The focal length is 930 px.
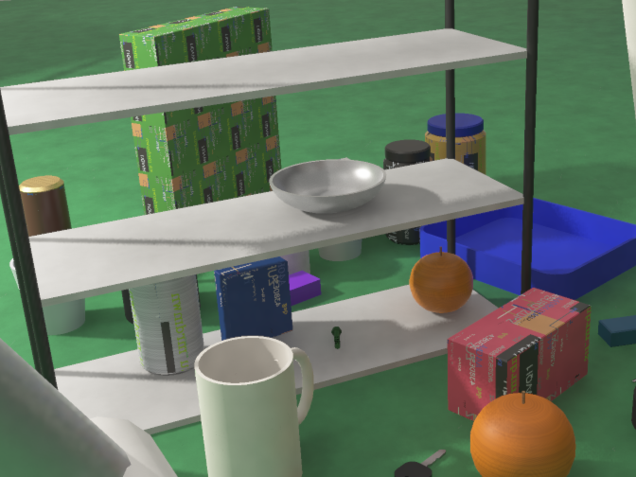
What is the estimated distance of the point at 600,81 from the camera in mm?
2002

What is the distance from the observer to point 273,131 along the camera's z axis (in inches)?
50.90

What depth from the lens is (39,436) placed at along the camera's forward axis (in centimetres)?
44.9

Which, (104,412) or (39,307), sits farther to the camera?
(104,412)

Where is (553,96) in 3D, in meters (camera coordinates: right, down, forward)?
(0.484, -0.294, 1.911)

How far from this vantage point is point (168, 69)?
0.884 m

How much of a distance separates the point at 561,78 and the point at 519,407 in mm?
1475

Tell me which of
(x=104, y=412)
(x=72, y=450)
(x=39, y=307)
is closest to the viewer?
(x=72, y=450)

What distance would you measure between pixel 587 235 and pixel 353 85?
1.001 meters

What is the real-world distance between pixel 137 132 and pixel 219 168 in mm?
119

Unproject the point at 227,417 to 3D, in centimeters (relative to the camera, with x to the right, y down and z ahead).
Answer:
(-7.0, 13.8, 72.0)

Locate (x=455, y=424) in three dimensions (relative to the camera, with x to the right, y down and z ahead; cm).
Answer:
(12.4, 16.7, 83.5)

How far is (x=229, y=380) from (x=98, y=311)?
14.18 inches

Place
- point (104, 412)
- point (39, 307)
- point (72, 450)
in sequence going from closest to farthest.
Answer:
point (72, 450) < point (39, 307) < point (104, 412)

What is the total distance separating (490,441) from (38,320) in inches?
14.81

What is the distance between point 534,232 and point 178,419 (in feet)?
1.916

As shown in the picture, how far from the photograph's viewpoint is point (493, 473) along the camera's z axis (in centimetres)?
71.1

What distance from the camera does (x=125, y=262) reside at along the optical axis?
833mm

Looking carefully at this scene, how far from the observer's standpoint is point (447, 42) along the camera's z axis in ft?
3.063

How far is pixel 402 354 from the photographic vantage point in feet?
3.099

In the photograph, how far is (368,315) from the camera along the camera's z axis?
1.029m

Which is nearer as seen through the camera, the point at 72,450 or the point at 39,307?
the point at 72,450
